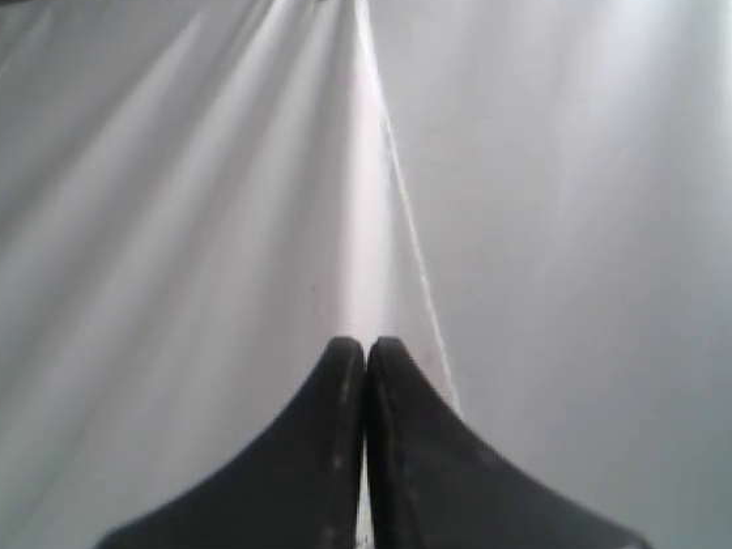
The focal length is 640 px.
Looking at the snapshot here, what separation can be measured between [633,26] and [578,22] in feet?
0.195

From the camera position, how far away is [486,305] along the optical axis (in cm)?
70.6

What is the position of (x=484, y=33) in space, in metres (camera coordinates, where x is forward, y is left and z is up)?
(0.766, -0.142, 0.290)

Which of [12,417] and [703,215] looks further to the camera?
[12,417]

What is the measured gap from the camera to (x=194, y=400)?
76.9 cm

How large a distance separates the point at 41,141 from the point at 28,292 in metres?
0.212

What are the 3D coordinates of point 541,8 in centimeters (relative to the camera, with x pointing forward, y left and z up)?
(75.6, -20.8, 31.6)

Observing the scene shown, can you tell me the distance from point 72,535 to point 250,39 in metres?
0.643

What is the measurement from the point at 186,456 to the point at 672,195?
610mm

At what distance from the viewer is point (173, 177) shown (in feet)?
2.687

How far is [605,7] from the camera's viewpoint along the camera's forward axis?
738mm

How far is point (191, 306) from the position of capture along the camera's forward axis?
78.9 cm

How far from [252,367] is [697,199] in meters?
0.517

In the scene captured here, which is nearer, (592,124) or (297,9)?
(592,124)

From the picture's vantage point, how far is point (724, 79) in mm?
694

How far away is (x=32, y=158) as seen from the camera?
0.886 metres

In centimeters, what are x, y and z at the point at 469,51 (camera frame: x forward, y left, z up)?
(76.5, -12.5, 26.8)

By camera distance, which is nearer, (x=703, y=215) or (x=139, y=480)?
(x=703, y=215)

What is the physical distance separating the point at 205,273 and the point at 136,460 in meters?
0.232

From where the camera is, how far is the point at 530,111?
0.736m

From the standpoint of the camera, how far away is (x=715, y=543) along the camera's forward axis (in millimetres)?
635
